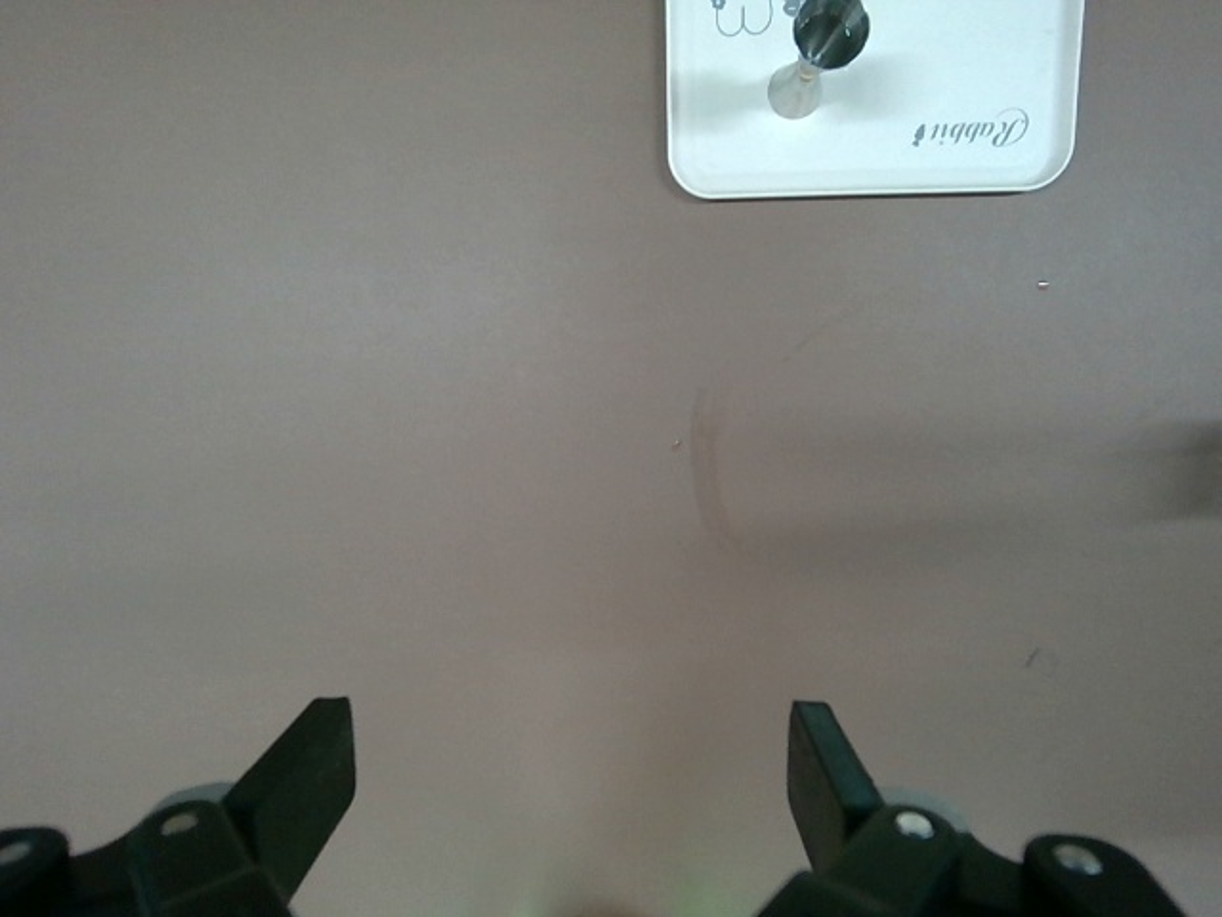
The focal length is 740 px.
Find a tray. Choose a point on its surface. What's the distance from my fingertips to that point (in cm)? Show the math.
Where the fingertips would meet: at (570, 746), depth ≈ 16.4 cm
Tray: at (953, 75), depth ≈ 55.8 cm
Ahead = object depth - fingertip depth = 55.8 - 16.4 = 39.4 cm
Right of the fingertips ≈ 26.7 cm
Down from the fingertips ≈ -36.0 cm
Total distance = √(ahead² + right² + down²) = √(39.4² + 26.7² + (-36.0)²) = 59.7 cm
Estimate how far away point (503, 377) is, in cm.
60.7
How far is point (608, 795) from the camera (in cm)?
66.4
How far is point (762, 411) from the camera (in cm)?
60.6
